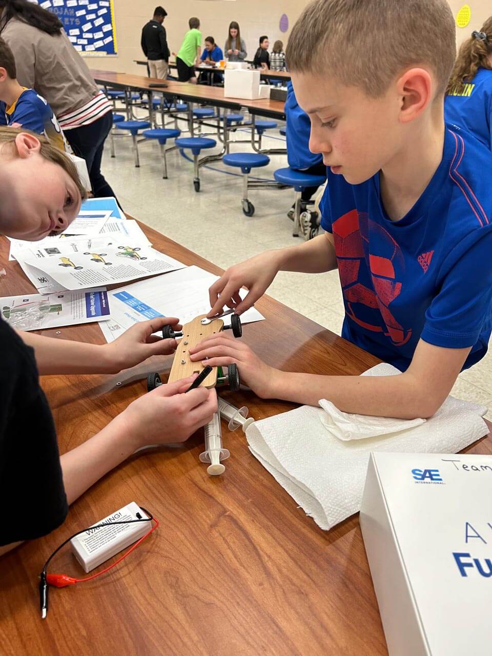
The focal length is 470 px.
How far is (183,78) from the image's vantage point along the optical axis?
7.83 m

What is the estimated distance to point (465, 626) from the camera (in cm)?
37

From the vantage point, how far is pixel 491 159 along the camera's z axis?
77 centimetres

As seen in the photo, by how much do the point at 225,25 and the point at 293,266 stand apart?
11.2m

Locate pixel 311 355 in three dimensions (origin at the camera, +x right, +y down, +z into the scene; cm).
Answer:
(13, 5, 92)

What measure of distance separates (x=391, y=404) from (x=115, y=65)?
34.2ft

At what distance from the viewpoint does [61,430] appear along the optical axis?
0.73 meters

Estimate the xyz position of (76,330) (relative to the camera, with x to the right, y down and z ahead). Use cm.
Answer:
(-36, 1, 99)

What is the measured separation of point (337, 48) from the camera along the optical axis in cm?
63

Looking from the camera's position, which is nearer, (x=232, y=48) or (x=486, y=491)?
(x=486, y=491)

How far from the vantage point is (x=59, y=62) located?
7.53ft

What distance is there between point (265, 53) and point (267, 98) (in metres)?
5.98

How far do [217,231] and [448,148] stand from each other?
2842 millimetres

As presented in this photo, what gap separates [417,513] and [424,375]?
308mm

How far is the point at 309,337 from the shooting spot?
0.97 meters

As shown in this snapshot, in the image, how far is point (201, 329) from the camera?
2.86 feet

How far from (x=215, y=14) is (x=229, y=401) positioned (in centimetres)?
1144

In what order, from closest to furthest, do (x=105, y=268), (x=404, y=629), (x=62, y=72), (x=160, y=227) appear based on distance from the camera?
(x=404, y=629)
(x=105, y=268)
(x=62, y=72)
(x=160, y=227)

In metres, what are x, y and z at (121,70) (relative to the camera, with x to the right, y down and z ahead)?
(-2.49, -5.17, 9.45)

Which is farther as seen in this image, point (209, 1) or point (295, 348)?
point (209, 1)

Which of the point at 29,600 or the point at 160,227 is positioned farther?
the point at 160,227

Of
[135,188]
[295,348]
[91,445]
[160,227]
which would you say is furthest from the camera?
[135,188]

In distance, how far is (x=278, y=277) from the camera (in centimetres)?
283
